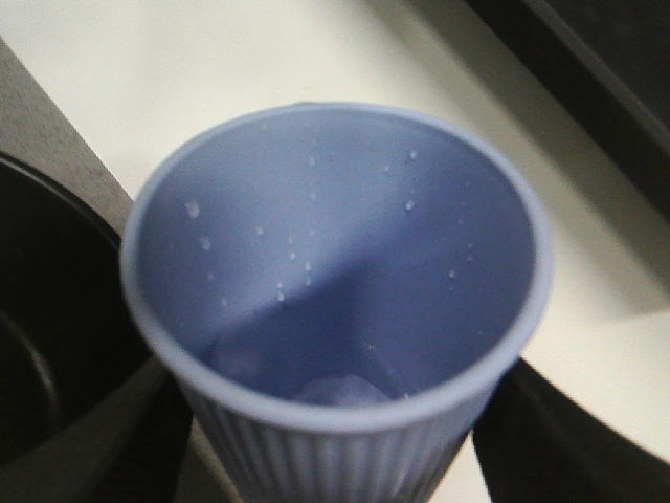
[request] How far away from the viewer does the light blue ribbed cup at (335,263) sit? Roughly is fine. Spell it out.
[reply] Fourteen centimetres.
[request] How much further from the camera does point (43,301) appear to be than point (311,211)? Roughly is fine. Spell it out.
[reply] Twelve centimetres.
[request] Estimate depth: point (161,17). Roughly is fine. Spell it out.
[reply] Thirty-nine centimetres.
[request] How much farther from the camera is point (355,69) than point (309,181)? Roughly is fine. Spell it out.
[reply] Twenty-two centimetres.
